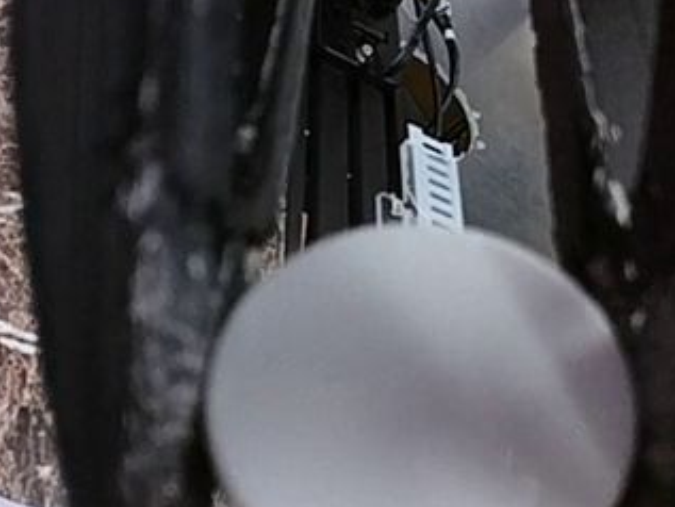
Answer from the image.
Which lies at a shorter distance from the camera: the spot at pixel (388, 90) or the spot at pixel (495, 15)? Answer: spot at pixel (388, 90)
Depth ordering question: the spot at pixel (522, 120) in front of the spot at pixel (448, 220) relative to the camera? (Y/N) Answer: N
How far is the spot at pixel (495, 15) away from the spot at pixel (522, 120) in cm? Digits only. Answer: 13.4
How far into the scene is the spot at pixel (373, 175), counting from the camera in cm? Digits only. Answer: 43.6
What's the camera's distance to the spot at pixel (475, 216) in cm? Digits only. Answer: 47.7
Camera distance of the spot at pixel (394, 39) in cm? Digits only. Answer: 51.4
Between the spot at pixel (448, 220) and the spot at pixel (475, 216), how far is it in cm? Digits only. Answer: 3.1
Length of the straight line joining the spot at pixel (373, 175) and the spot at pixel (388, 90) in cm? Digits only. Answer: 8.4
